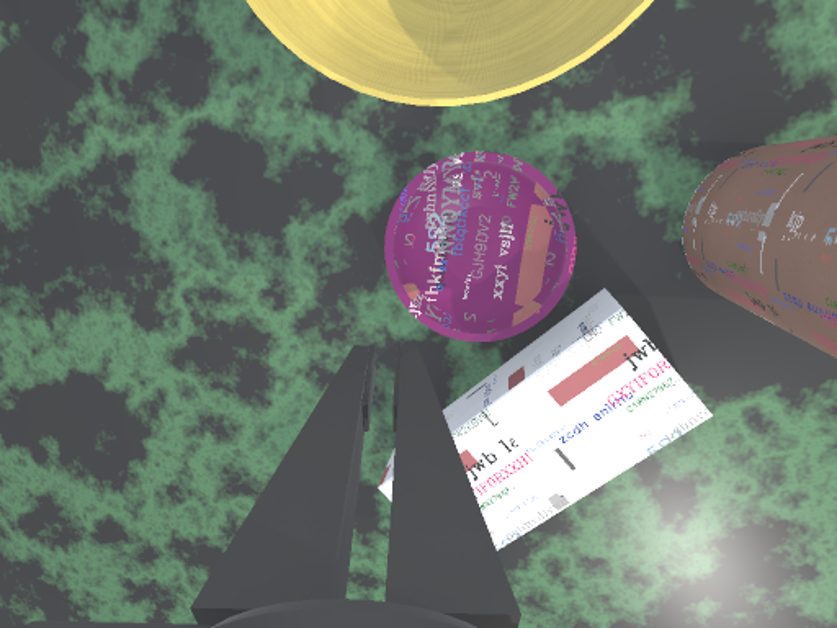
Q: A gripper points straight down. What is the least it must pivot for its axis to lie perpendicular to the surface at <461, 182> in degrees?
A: 41°
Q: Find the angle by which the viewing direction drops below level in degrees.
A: 73°
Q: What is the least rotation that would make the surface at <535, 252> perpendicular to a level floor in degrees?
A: 57°
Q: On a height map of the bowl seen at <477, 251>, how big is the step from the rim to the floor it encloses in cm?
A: 1.9 cm
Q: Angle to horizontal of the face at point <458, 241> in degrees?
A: 0°
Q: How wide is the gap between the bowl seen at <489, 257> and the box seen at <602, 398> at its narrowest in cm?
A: 1.1 cm
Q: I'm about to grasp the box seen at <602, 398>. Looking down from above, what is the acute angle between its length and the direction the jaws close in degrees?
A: 43°
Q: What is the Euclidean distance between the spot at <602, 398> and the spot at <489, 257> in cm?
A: 7.9 cm
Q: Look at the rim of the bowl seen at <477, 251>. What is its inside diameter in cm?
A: 7.4 cm
